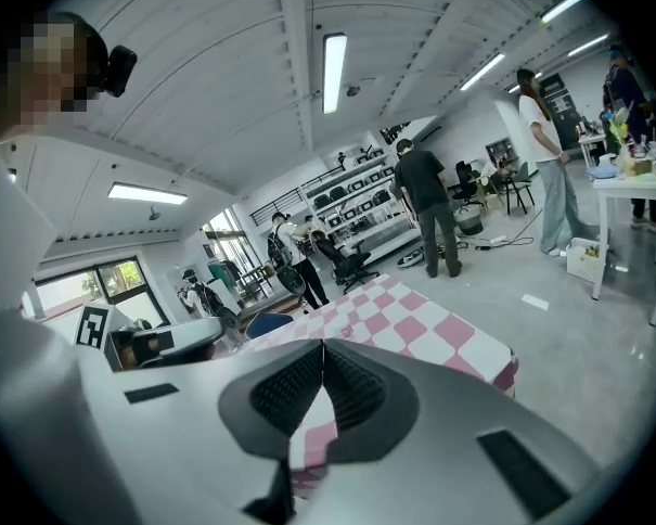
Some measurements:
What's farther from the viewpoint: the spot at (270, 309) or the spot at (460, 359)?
spot at (270, 309)
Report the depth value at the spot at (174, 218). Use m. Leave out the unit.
2.64
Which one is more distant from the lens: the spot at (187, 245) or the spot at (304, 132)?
spot at (187, 245)
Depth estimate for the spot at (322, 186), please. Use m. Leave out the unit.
2.86
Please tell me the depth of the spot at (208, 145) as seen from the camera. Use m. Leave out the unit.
1.63
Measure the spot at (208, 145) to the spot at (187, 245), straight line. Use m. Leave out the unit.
2.96
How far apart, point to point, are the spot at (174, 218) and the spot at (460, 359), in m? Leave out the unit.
4.41
